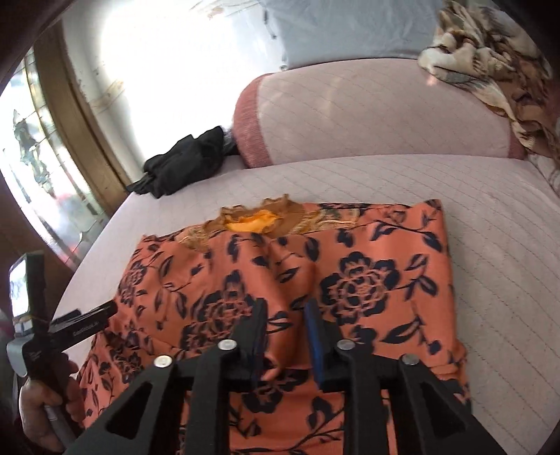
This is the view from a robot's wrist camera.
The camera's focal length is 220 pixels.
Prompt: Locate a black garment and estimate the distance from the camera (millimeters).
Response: (182,165), 448 millimetres

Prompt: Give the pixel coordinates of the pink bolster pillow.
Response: (368,119)

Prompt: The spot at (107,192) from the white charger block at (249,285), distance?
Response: can't see any white charger block

